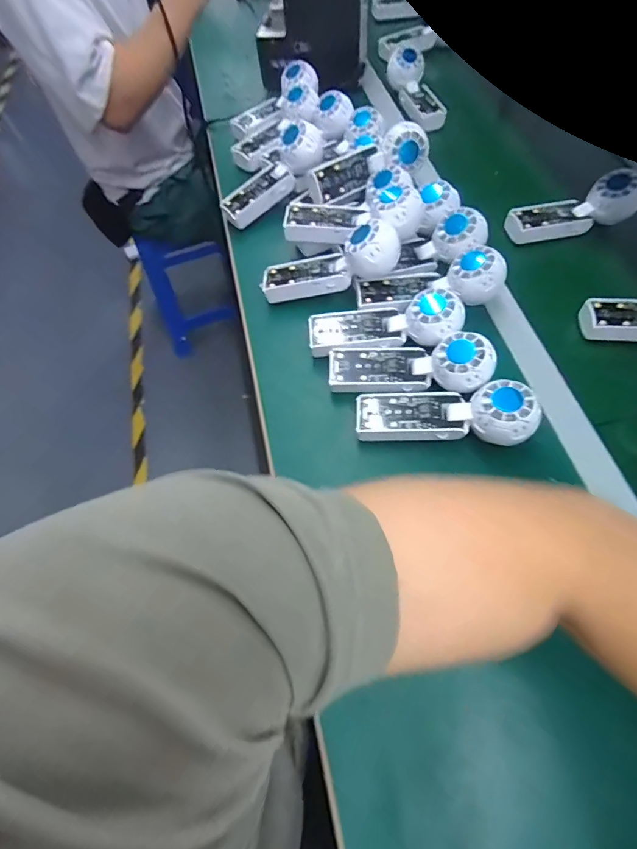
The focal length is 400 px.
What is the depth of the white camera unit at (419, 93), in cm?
68.7
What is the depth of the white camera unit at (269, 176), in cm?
57.0
